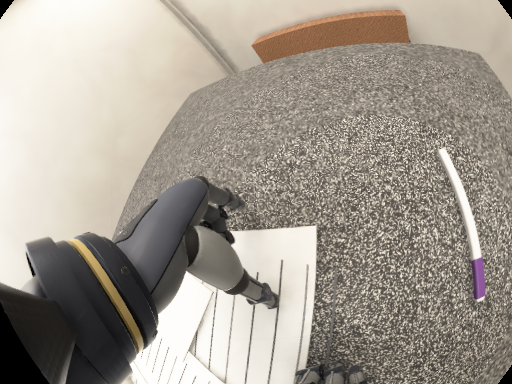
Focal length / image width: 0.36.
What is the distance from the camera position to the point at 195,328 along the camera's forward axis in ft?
0.623

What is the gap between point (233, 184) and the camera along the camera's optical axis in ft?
0.912

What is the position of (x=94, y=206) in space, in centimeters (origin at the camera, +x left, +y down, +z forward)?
(83.0, 7.5, 70.2)

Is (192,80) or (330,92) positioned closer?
(330,92)

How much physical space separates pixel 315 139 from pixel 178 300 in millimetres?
301

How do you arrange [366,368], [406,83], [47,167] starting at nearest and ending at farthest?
[366,368]
[406,83]
[47,167]

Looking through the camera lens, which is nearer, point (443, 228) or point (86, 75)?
point (443, 228)

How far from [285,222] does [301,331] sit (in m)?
0.119

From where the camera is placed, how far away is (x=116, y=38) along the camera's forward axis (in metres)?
0.569

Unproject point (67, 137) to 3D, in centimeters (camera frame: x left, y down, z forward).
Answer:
(90.5, -26.2, 53.6)

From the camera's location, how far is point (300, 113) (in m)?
0.270

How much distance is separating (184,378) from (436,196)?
38.9 cm

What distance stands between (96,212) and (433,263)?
115.9cm

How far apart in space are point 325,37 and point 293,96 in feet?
2.696

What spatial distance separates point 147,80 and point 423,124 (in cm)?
119.8

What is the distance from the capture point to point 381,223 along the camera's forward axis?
0.148 meters

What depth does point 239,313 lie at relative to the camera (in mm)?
179

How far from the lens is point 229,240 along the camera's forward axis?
160mm

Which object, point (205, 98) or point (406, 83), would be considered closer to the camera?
point (406, 83)

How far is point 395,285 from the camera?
116mm

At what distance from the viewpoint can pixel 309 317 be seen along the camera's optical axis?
0.142 m

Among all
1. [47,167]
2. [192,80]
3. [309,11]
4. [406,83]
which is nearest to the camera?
[406,83]

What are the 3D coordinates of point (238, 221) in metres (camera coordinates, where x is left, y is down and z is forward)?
(0.023, 0.039, 0.242)
